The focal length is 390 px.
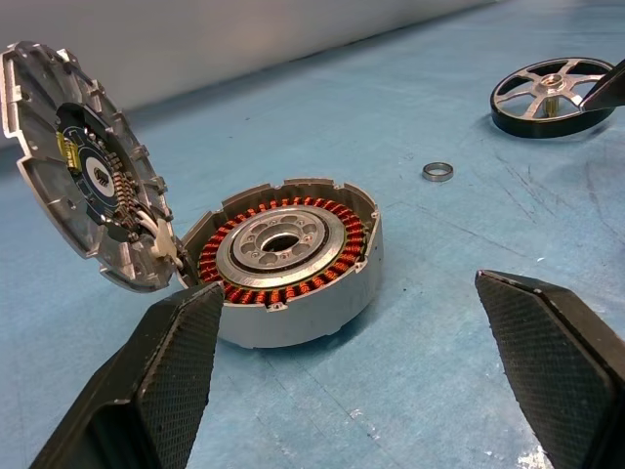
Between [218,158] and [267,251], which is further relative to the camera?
[218,158]

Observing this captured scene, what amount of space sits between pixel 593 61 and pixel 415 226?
20.7 centimetres

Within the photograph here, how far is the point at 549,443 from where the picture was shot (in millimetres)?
76

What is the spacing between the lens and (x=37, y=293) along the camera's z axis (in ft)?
0.674

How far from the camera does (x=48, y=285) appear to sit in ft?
0.689

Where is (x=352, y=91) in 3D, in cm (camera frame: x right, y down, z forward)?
(4.2, -16.2, 42.8)

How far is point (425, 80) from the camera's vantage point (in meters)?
0.423

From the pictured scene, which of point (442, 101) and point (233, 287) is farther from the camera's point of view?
point (442, 101)

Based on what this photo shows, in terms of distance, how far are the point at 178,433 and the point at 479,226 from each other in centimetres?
18.3

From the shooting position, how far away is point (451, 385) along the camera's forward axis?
0.443ft

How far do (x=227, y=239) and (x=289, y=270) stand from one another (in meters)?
0.041

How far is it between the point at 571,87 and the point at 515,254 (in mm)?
174

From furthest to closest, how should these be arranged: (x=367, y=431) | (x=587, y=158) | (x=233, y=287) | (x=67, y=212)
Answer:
(x=587, y=158) → (x=233, y=287) → (x=367, y=431) → (x=67, y=212)

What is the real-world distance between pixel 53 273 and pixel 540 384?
9.56 inches

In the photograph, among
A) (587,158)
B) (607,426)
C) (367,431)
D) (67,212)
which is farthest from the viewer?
(587,158)

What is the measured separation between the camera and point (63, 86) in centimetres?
12.8

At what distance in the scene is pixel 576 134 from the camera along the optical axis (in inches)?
10.79

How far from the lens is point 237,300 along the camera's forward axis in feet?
0.494

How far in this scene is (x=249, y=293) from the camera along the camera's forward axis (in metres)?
0.151

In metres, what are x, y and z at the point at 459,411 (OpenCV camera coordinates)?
(0.048, 0.058, 0.127)

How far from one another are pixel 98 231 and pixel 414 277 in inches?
5.23

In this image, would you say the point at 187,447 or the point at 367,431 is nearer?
the point at 187,447

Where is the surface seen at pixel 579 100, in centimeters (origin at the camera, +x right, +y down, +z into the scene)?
(18.7, -9.6, 26.8)
